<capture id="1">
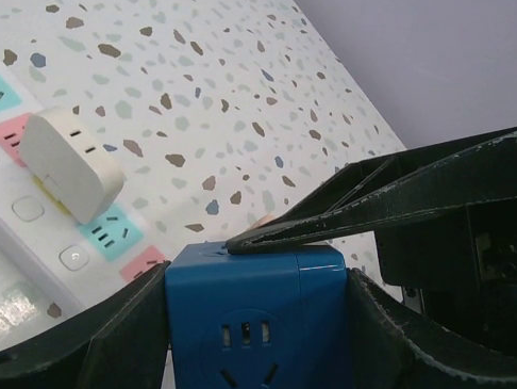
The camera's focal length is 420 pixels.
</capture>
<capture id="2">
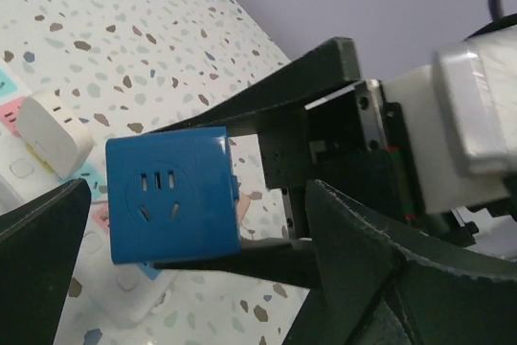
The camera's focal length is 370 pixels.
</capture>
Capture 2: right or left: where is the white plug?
left
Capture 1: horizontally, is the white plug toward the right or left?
left
